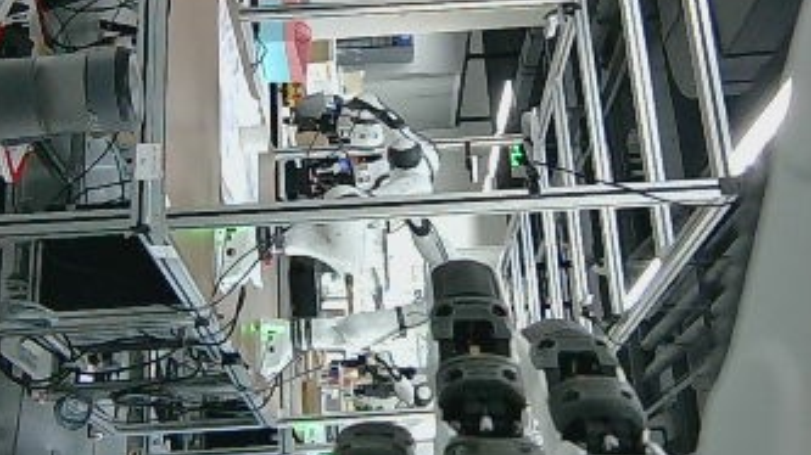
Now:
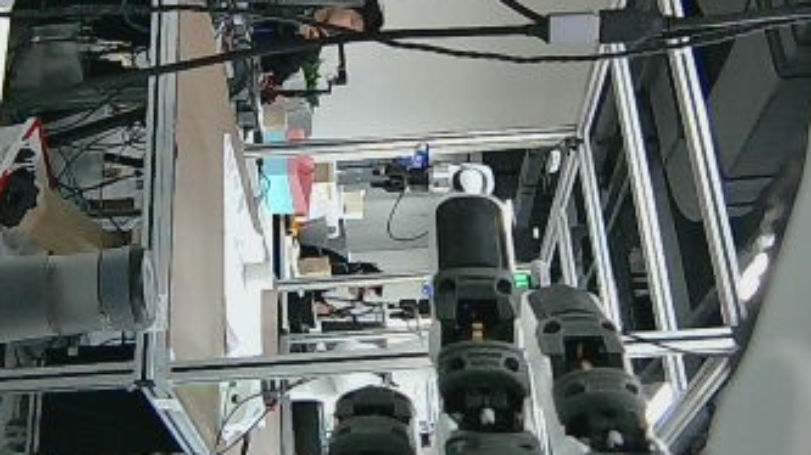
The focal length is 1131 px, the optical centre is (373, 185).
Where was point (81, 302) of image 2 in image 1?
[69, 103]
